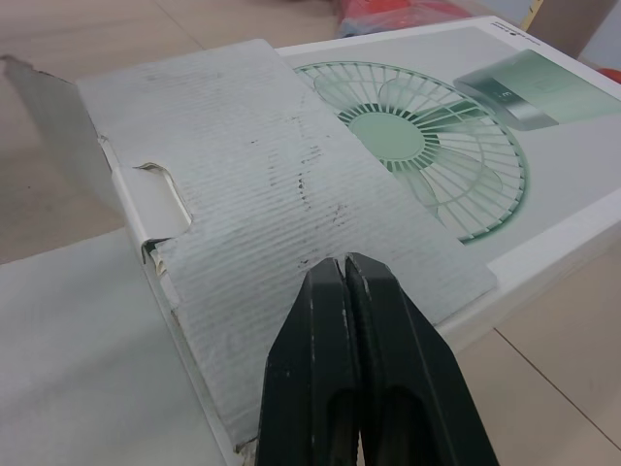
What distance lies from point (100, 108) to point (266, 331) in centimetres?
10.7

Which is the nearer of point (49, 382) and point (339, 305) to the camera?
point (339, 305)

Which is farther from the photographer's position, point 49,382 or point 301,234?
point 49,382

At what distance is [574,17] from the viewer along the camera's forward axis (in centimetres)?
35.6

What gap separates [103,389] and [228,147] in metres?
0.112

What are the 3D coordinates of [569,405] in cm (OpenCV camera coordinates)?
(11.8, 7.7, 17.1)

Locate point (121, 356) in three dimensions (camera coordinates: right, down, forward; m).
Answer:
(-0.083, 0.052, 0.163)

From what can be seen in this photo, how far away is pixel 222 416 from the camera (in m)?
0.081

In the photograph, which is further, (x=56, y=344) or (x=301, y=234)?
(x=56, y=344)

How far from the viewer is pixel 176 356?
165 mm

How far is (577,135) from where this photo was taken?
165 mm

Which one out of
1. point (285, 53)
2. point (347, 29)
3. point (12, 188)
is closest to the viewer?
point (285, 53)

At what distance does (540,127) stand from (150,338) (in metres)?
0.198

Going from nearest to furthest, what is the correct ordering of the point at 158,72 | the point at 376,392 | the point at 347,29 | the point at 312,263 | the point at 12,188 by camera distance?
the point at 376,392
the point at 312,263
the point at 158,72
the point at 12,188
the point at 347,29

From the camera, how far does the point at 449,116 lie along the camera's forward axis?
16.3 centimetres

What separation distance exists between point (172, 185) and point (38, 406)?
10.8cm

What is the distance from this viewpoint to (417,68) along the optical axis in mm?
188

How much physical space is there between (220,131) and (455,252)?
90 millimetres

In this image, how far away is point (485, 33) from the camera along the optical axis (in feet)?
0.746

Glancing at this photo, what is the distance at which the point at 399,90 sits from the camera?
0.566 feet

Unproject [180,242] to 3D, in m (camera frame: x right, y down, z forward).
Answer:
(-0.037, 0.001, 0.105)

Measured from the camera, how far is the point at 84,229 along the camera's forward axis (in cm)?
20.4

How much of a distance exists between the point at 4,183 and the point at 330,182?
0.208m
